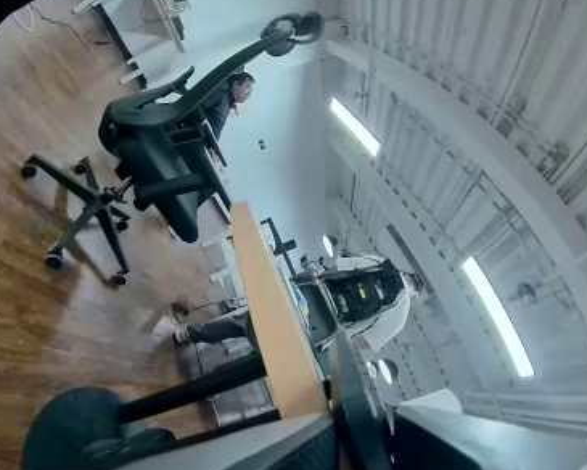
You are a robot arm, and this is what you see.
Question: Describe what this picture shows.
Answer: It is a tilted view of an office-like room with a black wheeled chair, desks, two people and a high white ceiling with bright lights.

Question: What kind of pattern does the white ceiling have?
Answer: Long parallel ridges

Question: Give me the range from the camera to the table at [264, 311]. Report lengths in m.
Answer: 0.15 meters

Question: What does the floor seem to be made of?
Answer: The floor seems to be made of wood or a wood-look material.

